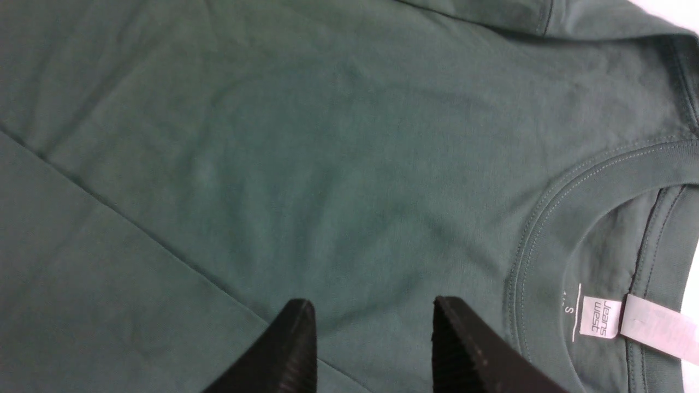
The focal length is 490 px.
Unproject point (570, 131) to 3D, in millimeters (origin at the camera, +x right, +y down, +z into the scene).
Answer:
(115, -41, 271)

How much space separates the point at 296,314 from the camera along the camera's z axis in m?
0.10

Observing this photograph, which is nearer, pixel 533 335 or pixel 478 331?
pixel 478 331

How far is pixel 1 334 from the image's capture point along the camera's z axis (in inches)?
9.30

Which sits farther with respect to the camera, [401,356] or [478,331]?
[401,356]

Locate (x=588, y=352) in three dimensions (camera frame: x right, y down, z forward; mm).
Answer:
(117, 76, 256)

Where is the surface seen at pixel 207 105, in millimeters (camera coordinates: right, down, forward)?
(-79, -52, 258)

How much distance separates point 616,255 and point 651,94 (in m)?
0.09

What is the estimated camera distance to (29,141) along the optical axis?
24.8 centimetres

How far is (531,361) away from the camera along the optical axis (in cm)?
25.0

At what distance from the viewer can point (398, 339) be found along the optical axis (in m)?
0.25

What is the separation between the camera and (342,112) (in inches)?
10.36

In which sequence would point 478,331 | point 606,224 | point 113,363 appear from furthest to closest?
point 606,224 → point 113,363 → point 478,331

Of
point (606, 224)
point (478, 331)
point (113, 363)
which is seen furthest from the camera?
point (606, 224)

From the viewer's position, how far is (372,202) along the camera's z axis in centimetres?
25.8

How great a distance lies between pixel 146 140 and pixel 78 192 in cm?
4.1

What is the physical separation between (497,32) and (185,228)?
0.20 meters

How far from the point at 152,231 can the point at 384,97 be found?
138 mm

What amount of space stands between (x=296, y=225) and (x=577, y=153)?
15.6 centimetres

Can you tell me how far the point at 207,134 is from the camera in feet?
0.84

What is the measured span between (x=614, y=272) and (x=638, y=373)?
0.05m

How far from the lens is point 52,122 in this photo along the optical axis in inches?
9.84
